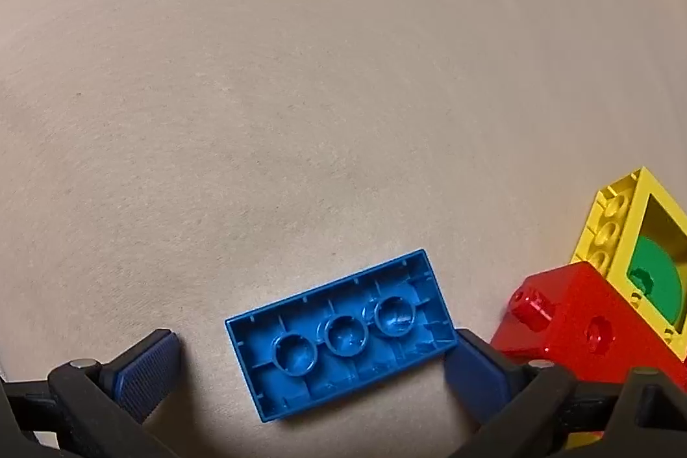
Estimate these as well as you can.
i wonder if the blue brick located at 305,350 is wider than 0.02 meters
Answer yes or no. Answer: yes
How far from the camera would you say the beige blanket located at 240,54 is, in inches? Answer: ~7.0 inches
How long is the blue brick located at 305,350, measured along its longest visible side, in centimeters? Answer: ~6.3 centimeters
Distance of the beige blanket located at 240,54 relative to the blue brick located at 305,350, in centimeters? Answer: ~11.3 centimeters
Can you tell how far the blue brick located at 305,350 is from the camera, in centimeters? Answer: ~13.8 centimeters
